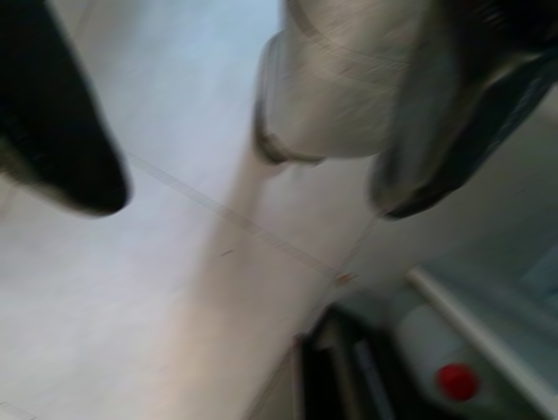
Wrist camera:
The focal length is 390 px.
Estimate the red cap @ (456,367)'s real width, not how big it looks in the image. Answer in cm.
4.4 cm
